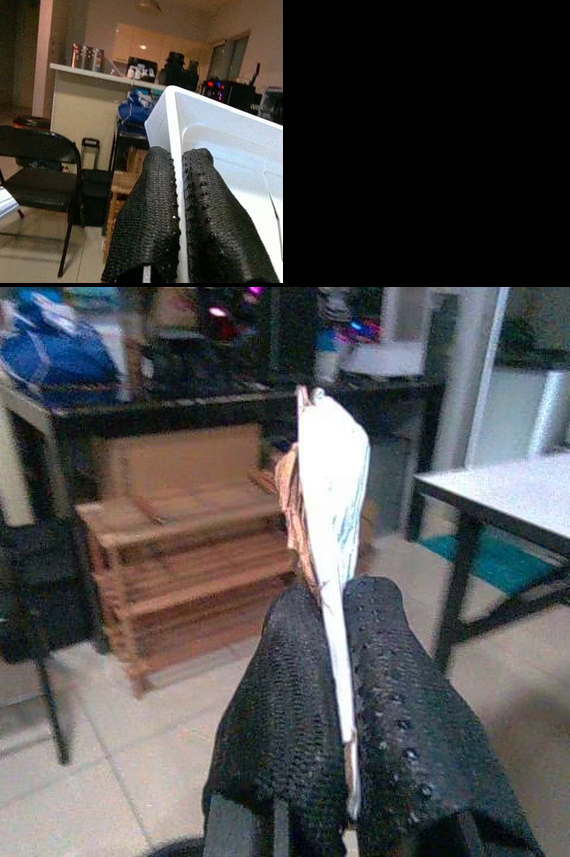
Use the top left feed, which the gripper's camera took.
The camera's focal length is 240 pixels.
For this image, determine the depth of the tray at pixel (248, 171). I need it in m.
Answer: 0.177 metres.
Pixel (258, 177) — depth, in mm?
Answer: 179 millimetres.
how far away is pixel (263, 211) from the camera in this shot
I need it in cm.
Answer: 16.5 centimetres.
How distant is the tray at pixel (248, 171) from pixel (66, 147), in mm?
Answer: 965 millimetres.
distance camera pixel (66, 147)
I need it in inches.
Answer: 41.4 inches.
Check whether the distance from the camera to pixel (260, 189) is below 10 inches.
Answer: Yes.
